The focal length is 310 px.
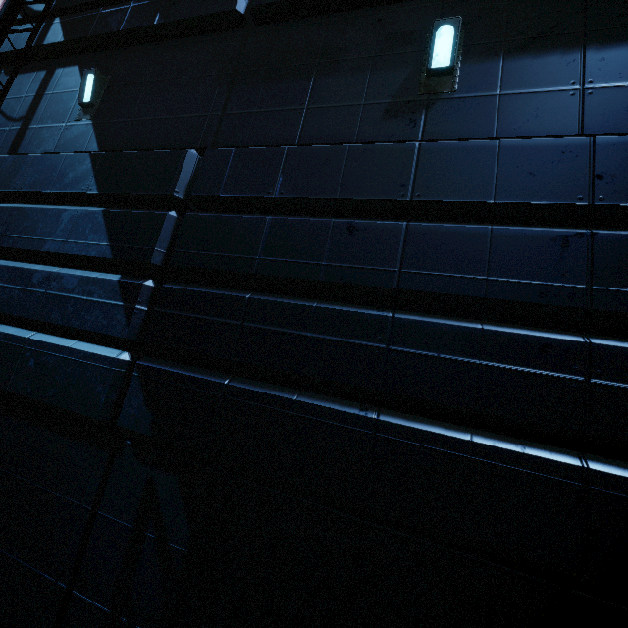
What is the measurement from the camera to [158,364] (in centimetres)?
347

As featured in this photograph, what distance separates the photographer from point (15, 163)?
17.0ft

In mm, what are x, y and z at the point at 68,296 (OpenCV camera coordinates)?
(-3183, -222, 4066)

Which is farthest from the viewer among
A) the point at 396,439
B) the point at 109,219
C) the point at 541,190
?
the point at 109,219

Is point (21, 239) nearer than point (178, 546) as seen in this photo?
No

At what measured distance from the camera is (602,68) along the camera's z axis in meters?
3.21

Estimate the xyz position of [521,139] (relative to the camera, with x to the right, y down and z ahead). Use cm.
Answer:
(199, -167, 302)

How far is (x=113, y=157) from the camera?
4.56m

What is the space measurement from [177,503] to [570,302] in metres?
4.07

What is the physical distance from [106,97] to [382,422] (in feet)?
22.2

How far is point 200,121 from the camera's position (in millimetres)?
4590

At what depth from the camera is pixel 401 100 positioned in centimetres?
375

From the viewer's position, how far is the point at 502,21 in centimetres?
367

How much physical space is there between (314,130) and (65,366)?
13.8ft

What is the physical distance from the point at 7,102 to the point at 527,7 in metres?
8.93

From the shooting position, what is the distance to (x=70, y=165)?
15.7ft

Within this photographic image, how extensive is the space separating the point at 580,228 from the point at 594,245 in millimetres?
225

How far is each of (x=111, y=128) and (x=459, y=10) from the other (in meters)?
5.29

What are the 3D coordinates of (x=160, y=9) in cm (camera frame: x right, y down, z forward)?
(-257, -509, 525)

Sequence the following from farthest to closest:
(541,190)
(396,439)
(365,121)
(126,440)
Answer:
(365,121) → (126,440) → (541,190) → (396,439)

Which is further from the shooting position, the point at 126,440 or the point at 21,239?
the point at 21,239

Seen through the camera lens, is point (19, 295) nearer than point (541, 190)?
No

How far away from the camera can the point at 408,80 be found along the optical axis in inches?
150
